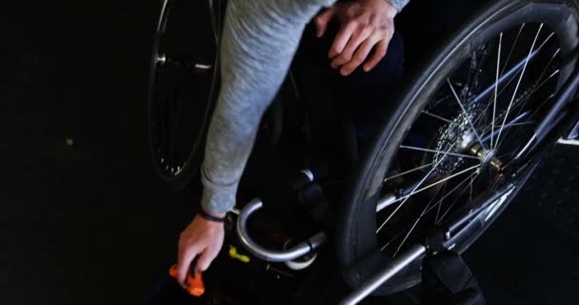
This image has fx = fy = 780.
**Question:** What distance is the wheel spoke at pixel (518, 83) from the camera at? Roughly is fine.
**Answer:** Roughly 1.5 meters.

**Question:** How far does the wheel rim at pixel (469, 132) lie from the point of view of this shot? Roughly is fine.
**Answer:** Roughly 1.5 meters.

